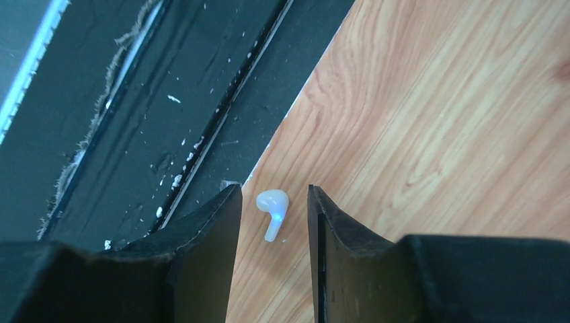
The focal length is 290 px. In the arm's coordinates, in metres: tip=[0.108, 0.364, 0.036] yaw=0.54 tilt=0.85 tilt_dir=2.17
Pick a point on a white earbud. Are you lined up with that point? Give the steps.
White earbud: pixel (271, 201)
Where the gripper would land, going straight down: (275, 189)
Error right in the picture ≈ -0.002 m
Error up in the picture ≈ -0.007 m
Picture right, in the arm's axes = (cos(yaw), sin(yaw)) = (cos(0.54), sin(0.54)) = (0.858, 0.514)
Picture up, in the arm's axes = (-sin(yaw), cos(yaw)) = (-0.514, 0.858)
Move = error right × picture right + error up × picture up = -0.002 × (0.858, 0.514) + (-0.007) × (-0.514, 0.858) = (0.002, -0.007) m
Goal = tip + move = (0.108, 0.364) + (0.002, -0.007) = (0.110, 0.357) m
Distance to move = √(0.002² + (-0.007)²) = 0.007 m
Lined up (within 0.02 m)? 0.007 < 0.02, so yes
